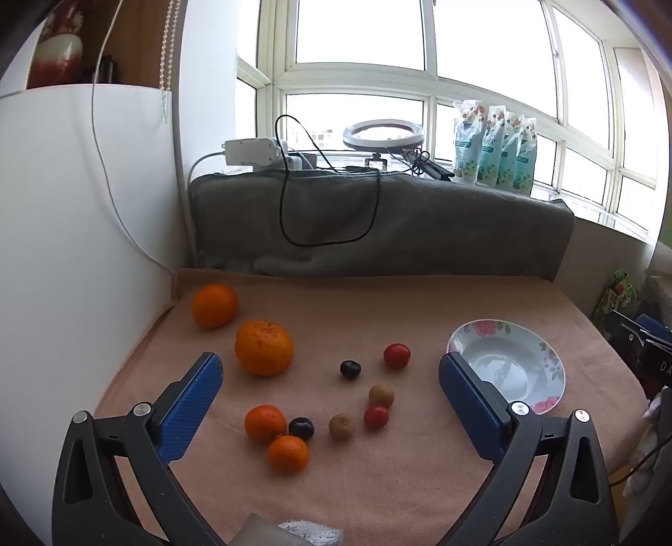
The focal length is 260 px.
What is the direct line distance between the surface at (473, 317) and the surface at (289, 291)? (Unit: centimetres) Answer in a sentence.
The vector from the surface at (473, 317) to the surface at (289, 291) has a length of 32.3cm.
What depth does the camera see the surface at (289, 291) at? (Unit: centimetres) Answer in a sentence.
The surface at (289, 291) is at a depth of 45.2cm.
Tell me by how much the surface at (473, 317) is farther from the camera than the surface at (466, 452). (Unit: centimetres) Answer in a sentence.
From the viewpoint, the surface at (473, 317) is farther than the surface at (466, 452) by approximately 19.5cm.
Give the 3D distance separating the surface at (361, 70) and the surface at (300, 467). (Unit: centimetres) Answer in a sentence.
The distance of the surface at (361, 70) from the surface at (300, 467) is about 127.5cm.
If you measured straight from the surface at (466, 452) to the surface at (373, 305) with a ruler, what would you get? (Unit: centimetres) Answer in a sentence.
Between the surface at (466, 452) and the surface at (373, 305), the distance is 27.2cm.
